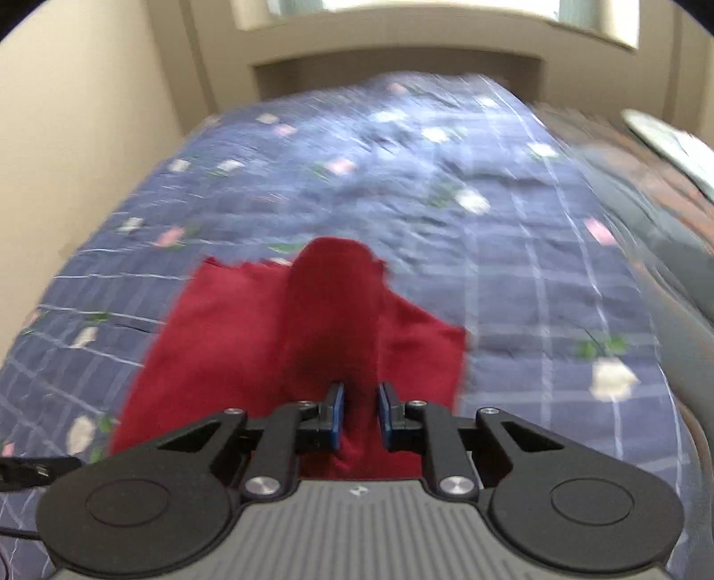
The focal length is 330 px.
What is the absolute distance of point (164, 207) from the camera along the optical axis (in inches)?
20.66

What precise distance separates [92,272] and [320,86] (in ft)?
5.63

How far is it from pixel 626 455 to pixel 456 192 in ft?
1.18

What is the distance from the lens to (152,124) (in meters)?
1.29

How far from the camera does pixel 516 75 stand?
132.3 cm

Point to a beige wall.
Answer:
(80, 134)

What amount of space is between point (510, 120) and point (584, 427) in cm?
62.9

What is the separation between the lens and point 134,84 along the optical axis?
3.516 feet

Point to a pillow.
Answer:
(670, 143)

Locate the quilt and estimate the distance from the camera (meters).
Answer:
(513, 250), 0.317 meters

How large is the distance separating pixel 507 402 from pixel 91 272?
620mm

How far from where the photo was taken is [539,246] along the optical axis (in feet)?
1.04

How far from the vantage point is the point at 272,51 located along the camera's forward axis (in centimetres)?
113.5

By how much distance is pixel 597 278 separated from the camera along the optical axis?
0.909 feet

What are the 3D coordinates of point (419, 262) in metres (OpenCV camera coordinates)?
(0.058, -0.048, 0.323)

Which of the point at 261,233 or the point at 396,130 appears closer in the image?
the point at 261,233

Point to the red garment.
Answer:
(330, 312)

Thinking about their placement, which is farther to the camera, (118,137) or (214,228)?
(118,137)

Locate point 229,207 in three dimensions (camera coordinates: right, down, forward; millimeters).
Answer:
(-205, -161, 472)

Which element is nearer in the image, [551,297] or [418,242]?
[551,297]

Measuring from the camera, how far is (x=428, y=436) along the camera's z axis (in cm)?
7.7
